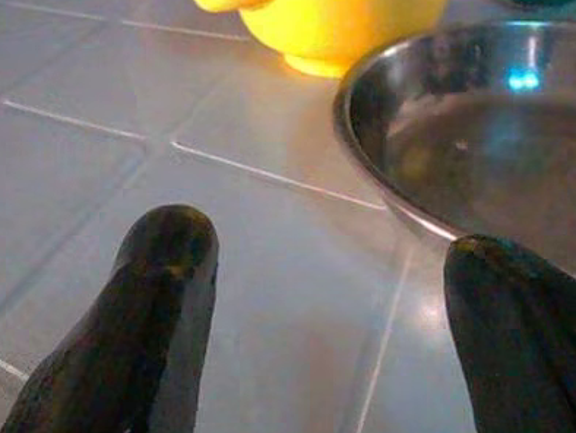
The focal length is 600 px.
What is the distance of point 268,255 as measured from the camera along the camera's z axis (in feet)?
0.610

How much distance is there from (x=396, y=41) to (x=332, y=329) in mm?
133

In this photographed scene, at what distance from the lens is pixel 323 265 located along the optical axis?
181 mm

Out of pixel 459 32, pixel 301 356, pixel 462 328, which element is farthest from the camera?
pixel 459 32

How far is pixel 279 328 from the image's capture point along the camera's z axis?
0.531 ft

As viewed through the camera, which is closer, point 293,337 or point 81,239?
point 293,337

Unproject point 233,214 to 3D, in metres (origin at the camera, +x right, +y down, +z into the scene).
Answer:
(-0.019, -0.001, 0.203)

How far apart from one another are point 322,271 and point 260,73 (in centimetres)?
14.0

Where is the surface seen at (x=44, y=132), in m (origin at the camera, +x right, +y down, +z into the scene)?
(-0.107, -0.037, 0.258)

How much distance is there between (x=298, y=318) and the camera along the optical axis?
164mm

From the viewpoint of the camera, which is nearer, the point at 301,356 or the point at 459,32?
the point at 301,356

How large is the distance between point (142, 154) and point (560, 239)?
15.8 cm

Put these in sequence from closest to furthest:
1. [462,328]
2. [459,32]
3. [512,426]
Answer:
[512,426], [462,328], [459,32]

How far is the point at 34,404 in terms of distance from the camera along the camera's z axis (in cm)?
6.3

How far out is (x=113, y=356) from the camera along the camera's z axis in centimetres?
6.4

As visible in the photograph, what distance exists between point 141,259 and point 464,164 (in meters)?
0.165

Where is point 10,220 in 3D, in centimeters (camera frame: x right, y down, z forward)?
(-9.9, 0.1, 21.0)

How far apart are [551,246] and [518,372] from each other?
0.405ft

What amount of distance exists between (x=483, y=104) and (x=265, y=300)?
135mm

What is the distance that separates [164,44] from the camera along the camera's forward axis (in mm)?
323

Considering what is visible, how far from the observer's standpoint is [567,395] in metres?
0.064

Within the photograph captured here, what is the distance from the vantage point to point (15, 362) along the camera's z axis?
159 millimetres
